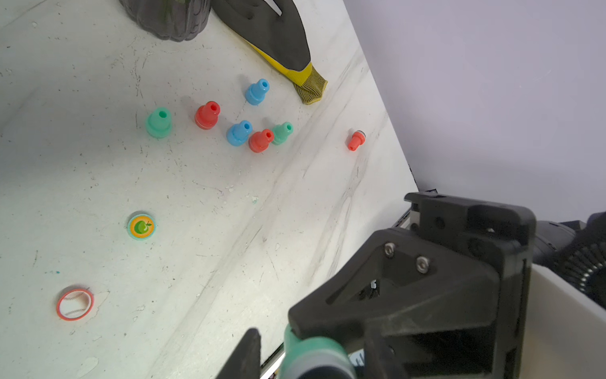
Find the depth of the teal stamp near column 315, row 375. (in mm) Tell me briefly.
82 millimeters or so.
What's the depth of the point at column 320, row 211 in this frame? (in mm) Tell me briefly.
About 454 millimeters from the camera.
What's the distance to the black glove near column 266, row 26 from the camera position? (in mm) Tell me briefly.
Depth: 434 millimeters.
Please identify which of the red-ringed disc near column 75, row 303 and the green apple disc near column 141, row 225 is nearest the camera. Tell me briefly.
Closer: the red-ringed disc
What's the depth to the point at column 585, row 358? (in mm) Tell me briefly.
About 88 millimeters.
